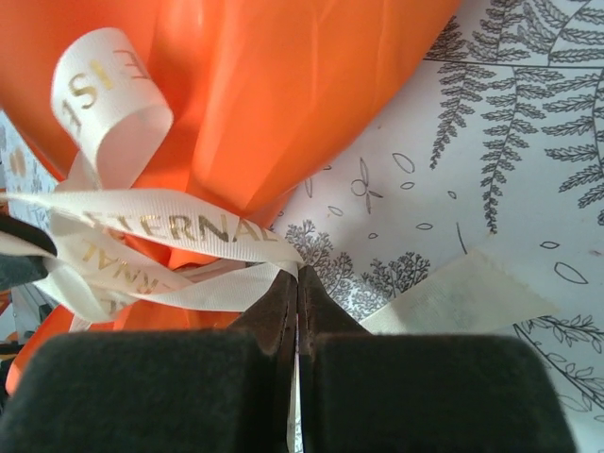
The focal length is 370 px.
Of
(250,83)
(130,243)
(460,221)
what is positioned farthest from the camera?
(130,243)

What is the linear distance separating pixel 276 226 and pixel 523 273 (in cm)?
10.5

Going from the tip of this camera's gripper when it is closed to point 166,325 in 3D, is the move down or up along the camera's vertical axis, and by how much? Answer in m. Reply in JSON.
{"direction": "down", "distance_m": 0.025}

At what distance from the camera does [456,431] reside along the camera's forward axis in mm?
29

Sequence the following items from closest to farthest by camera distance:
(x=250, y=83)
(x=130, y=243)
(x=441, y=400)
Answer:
1. (x=441, y=400)
2. (x=250, y=83)
3. (x=130, y=243)

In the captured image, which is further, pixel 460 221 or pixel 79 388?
pixel 460 221

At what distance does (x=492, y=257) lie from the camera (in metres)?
0.116

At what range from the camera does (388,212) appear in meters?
0.138

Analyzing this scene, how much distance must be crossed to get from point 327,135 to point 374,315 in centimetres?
8.0

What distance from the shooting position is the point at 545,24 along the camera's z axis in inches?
3.84

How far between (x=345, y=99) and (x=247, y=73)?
2.6 cm

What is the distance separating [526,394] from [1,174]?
706mm

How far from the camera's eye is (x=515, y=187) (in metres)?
0.109

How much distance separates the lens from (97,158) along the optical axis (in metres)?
0.108

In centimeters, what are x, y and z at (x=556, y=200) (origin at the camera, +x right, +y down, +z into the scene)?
(7.0, -0.7, 10.3)

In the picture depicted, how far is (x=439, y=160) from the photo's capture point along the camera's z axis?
0.122 m

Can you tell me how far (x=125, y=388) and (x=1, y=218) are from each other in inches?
5.48

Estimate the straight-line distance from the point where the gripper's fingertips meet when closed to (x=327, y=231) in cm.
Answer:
2.2

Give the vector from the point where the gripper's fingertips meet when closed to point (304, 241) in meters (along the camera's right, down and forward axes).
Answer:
(0.002, -0.012, 0.019)

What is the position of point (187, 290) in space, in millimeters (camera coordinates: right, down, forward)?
(-47, 26, 148)

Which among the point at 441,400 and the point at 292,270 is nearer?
the point at 441,400

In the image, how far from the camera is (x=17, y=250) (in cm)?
12.8

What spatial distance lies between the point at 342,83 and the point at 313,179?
69mm

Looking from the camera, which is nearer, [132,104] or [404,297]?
[132,104]

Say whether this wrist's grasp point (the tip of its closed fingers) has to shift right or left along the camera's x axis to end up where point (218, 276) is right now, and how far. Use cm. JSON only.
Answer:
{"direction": "left", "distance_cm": 3.2}

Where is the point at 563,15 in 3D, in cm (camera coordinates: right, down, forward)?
(6.7, -5.4, 9.5)

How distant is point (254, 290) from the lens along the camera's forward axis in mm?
148
